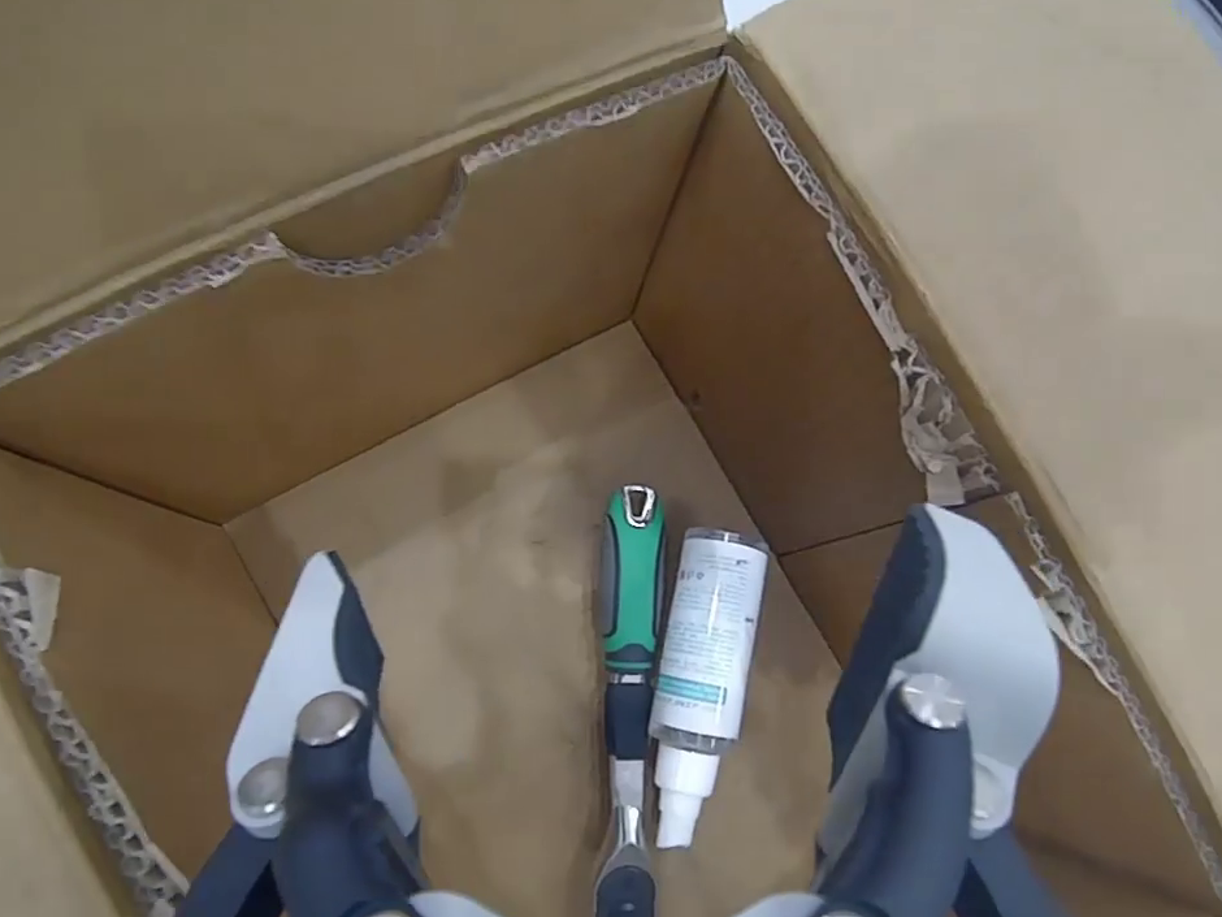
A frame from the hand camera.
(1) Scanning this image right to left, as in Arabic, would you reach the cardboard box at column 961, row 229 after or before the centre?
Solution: Before.
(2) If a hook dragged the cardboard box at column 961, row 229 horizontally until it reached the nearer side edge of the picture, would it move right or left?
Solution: Right.
